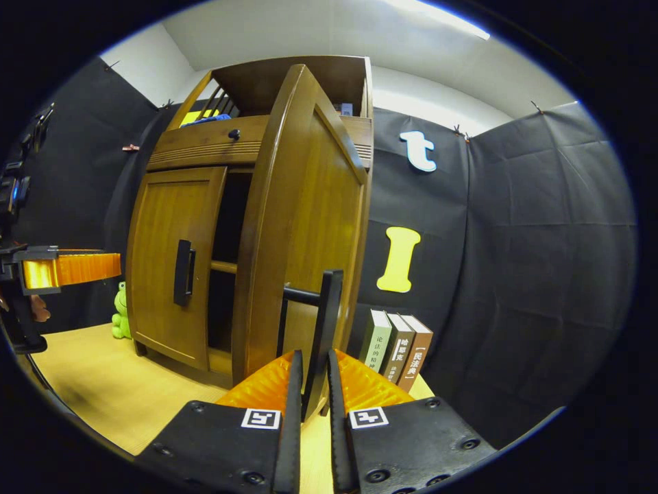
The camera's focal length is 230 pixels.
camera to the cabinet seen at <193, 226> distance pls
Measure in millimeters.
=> Looks like 395 millimetres.
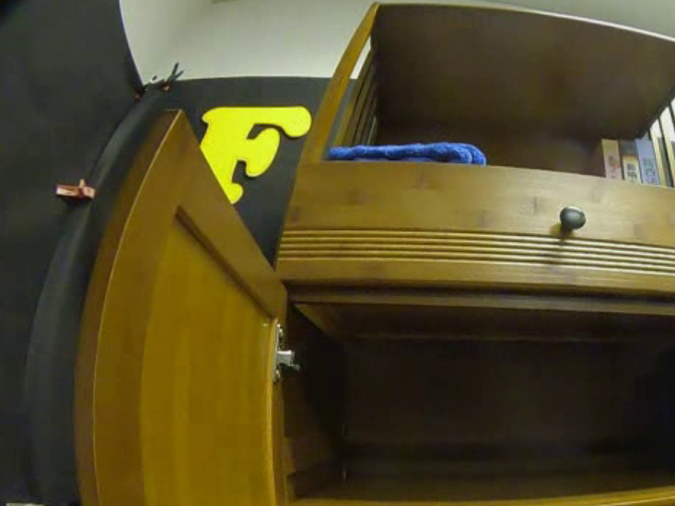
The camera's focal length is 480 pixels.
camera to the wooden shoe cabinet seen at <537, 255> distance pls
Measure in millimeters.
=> Looks like 418 millimetres.
